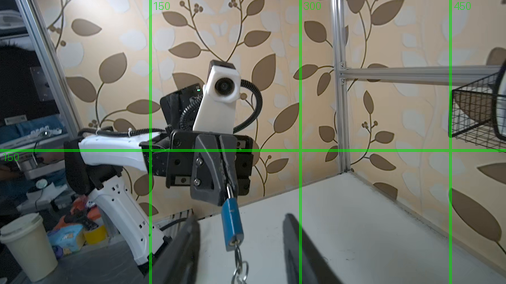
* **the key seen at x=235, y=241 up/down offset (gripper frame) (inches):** down 1.7
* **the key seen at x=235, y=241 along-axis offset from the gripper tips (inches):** 0.7
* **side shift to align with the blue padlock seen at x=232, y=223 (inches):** left 0.2
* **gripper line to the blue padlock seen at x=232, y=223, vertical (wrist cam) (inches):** down 1.3
